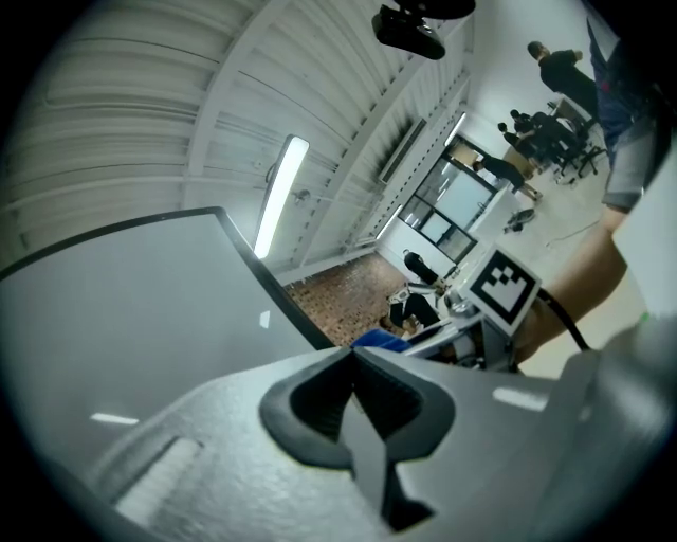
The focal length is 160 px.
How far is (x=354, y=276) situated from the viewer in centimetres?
318.9

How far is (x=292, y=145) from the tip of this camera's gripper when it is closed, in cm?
120.2

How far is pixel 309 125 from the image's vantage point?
3.778 feet

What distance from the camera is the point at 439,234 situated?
165.06 inches

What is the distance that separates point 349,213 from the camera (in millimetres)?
2884

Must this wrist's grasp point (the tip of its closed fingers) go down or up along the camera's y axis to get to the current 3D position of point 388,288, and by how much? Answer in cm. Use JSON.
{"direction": "down", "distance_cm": 36.2}

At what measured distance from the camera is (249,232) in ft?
4.918

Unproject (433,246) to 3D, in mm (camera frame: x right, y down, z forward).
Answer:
(2381, -686, 4174)

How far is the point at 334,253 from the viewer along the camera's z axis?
11.204 feet

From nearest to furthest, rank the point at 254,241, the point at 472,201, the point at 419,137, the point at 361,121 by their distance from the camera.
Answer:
the point at 254,241 → the point at 361,121 → the point at 419,137 → the point at 472,201

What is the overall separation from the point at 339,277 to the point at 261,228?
185.4cm

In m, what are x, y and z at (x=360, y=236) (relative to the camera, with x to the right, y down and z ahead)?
(0.278, -0.785, 3.650)

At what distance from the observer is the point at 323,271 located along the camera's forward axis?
276.0 cm

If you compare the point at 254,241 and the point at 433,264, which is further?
the point at 433,264

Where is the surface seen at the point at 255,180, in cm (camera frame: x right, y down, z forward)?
(-81.0, -78.8, 117.9)

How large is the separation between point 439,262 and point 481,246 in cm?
124.5

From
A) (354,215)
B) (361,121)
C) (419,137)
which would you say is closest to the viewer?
(361,121)

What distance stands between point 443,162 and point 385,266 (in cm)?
347.8

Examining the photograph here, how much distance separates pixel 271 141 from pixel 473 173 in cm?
504.2

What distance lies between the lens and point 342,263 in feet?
10.904

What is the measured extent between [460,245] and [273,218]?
15.878ft

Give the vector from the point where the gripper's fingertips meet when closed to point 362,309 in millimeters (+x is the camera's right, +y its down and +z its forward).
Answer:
(224, 588, 2467)

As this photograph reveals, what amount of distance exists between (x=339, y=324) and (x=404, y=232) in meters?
3.413

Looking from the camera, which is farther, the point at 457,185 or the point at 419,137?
the point at 457,185

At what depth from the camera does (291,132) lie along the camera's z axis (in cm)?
109.6

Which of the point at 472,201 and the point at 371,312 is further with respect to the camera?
the point at 472,201

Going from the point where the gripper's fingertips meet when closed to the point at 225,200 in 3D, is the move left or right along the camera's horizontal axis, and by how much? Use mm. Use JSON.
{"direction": "left", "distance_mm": 1029}
